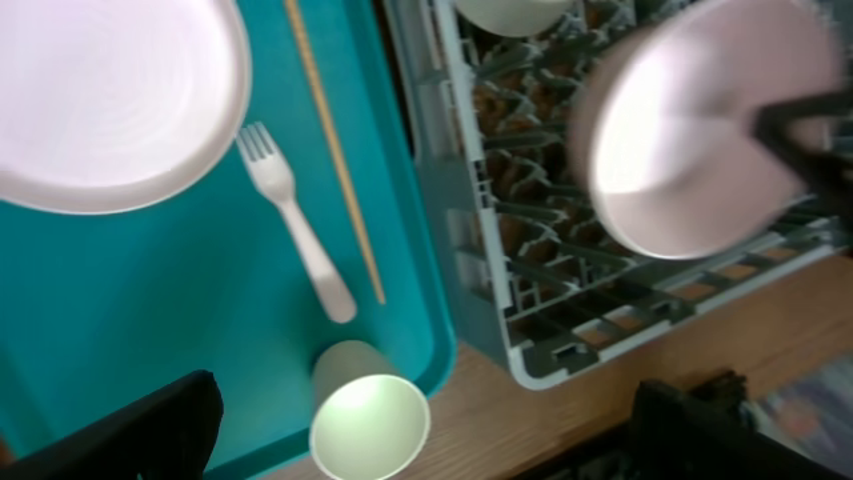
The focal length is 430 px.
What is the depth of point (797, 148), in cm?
20.8
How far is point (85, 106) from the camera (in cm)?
26.1
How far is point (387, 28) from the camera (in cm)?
30.9
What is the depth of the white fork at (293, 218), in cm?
31.2
